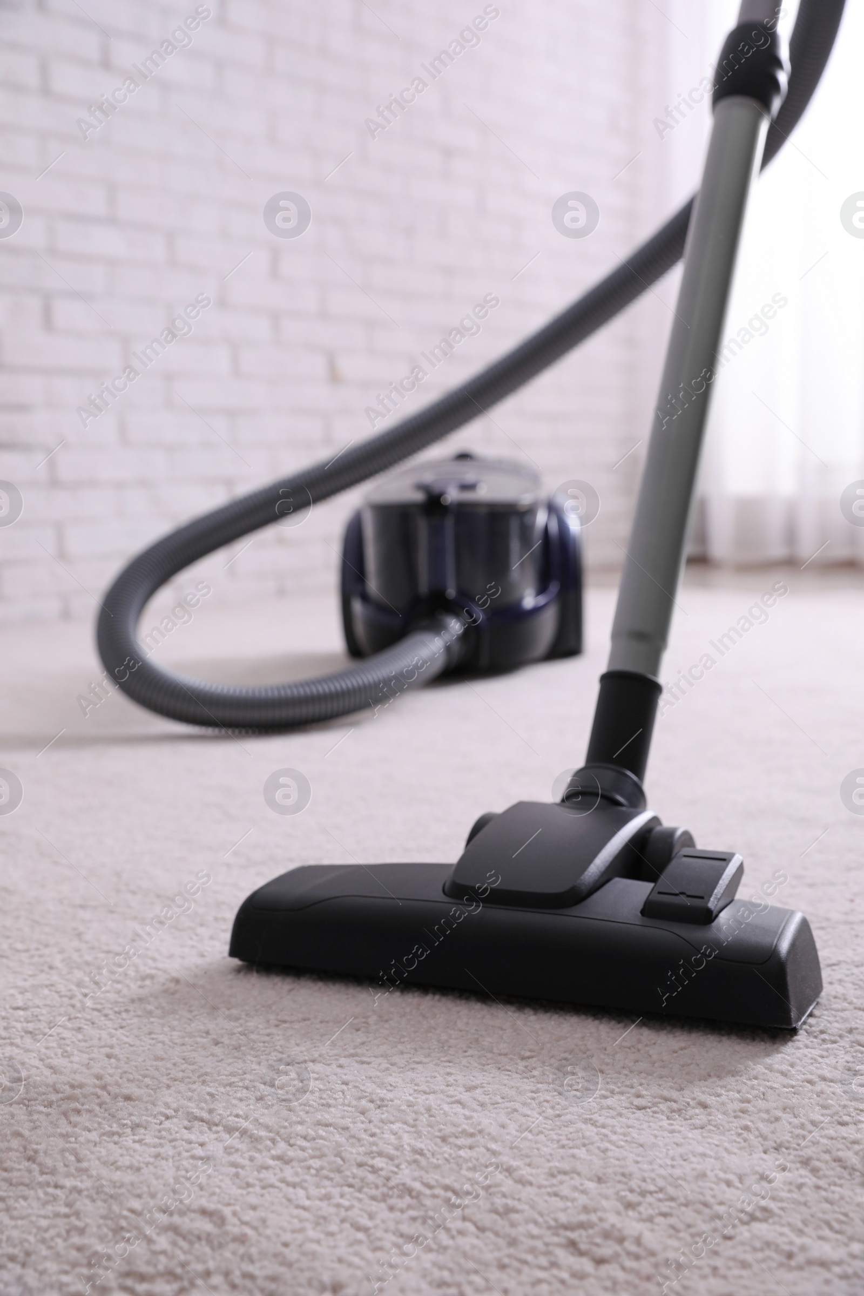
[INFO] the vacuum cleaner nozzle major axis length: 282 millimetres.
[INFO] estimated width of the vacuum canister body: 256 millimetres.
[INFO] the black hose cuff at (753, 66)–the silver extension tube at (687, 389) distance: 196 millimetres.
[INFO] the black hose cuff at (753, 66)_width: 41 millimetres.
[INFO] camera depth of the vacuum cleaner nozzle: 889 millimetres.
